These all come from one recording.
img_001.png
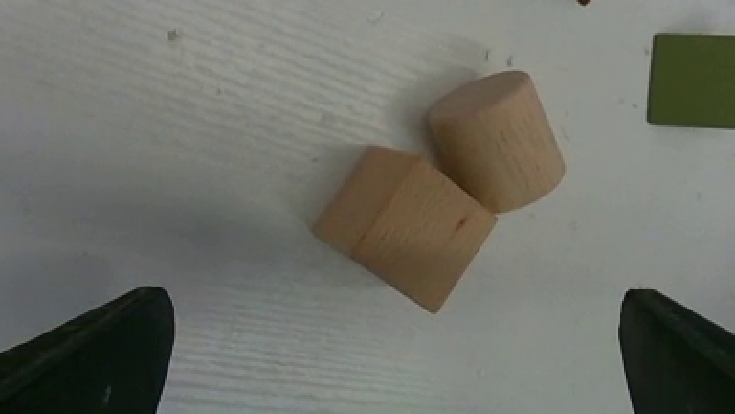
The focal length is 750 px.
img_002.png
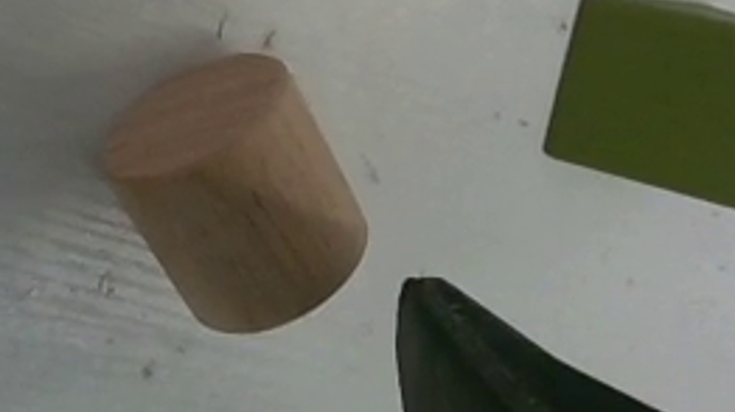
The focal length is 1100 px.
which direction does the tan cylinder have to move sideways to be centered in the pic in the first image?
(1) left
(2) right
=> (1) left
